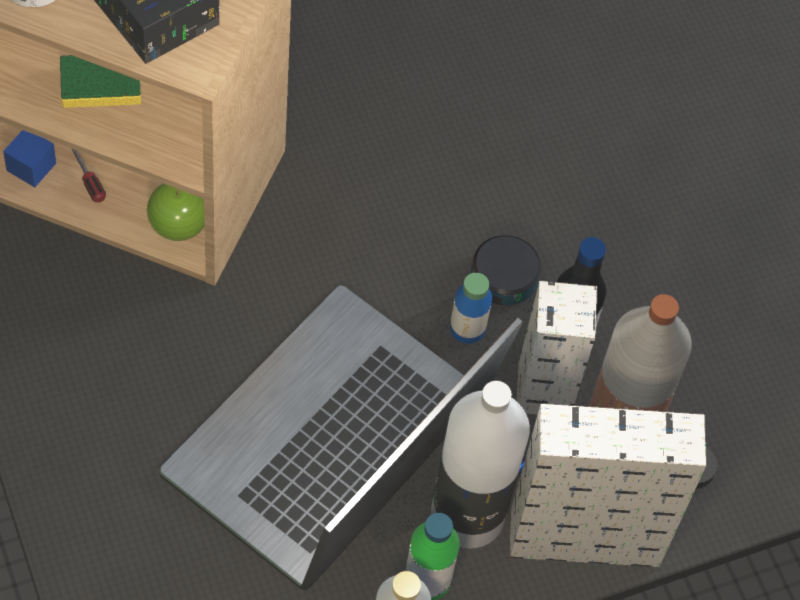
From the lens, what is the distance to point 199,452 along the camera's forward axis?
2.478m

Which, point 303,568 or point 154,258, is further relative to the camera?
point 154,258

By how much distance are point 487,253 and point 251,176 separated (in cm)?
30.6

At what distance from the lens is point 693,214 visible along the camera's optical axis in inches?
106.45

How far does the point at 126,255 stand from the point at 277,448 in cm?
32.8

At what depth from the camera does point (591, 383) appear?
8.442ft

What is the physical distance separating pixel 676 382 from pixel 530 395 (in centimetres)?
20.9

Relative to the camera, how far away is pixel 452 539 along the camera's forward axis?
7.606 ft

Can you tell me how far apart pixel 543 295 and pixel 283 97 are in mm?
435

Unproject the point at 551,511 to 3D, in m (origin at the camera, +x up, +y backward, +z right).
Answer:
(-0.234, -2.334, 0.168)

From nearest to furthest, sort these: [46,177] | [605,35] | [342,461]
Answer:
[342,461], [46,177], [605,35]

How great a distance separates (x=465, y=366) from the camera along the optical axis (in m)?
2.573

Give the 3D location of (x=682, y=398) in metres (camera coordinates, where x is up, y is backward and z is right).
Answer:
(-0.120, -2.572, 0.344)

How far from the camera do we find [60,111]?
247.0 cm

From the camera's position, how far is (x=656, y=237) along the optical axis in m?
2.683

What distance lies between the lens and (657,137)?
2.759 metres

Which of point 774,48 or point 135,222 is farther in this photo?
point 774,48

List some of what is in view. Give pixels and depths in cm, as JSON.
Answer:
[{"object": "box", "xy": [556, 345], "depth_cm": 239.3}]
